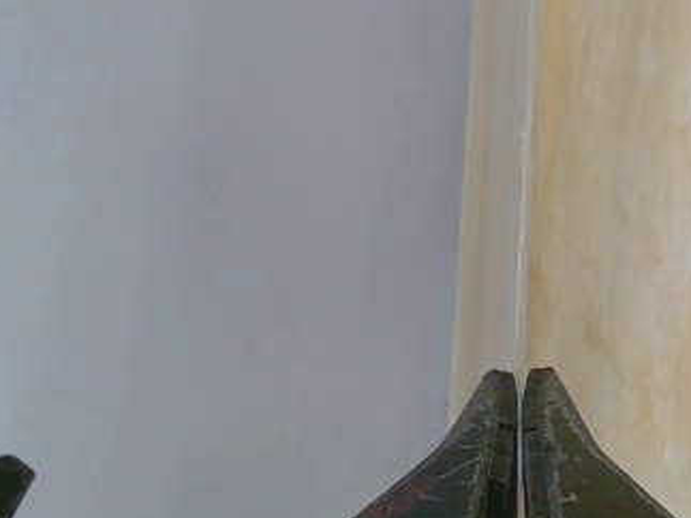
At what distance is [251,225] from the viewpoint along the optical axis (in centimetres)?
57.4

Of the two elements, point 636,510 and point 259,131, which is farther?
point 259,131

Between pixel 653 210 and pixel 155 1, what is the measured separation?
0.38 m

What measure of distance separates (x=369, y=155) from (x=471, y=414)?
44.5cm

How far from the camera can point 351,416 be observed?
61.3cm

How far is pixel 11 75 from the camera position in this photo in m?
0.55

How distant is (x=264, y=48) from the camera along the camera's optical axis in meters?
0.54

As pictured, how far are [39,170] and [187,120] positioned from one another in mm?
87

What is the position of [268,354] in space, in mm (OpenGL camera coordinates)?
(-45, -59, -601)

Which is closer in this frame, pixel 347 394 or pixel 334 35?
pixel 334 35

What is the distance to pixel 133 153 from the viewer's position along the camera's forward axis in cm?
56.3

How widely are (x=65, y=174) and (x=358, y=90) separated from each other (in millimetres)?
172

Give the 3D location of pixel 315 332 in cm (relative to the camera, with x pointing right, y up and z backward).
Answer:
(-1.6, -4.6, -59.5)

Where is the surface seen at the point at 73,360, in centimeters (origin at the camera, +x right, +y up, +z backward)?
(-15.9, -6.2, -60.7)

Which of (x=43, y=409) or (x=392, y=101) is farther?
(x=43, y=409)

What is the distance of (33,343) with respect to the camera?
604 millimetres

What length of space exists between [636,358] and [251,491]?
1.460 ft

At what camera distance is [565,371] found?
0.30 m

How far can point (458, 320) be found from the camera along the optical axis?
582 millimetres

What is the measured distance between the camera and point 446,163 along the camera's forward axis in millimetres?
555

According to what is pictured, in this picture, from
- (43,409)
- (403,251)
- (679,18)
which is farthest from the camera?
(43,409)

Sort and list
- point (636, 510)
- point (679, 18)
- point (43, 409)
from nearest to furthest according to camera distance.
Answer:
1. point (636, 510)
2. point (679, 18)
3. point (43, 409)

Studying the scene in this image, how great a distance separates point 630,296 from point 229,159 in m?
0.36
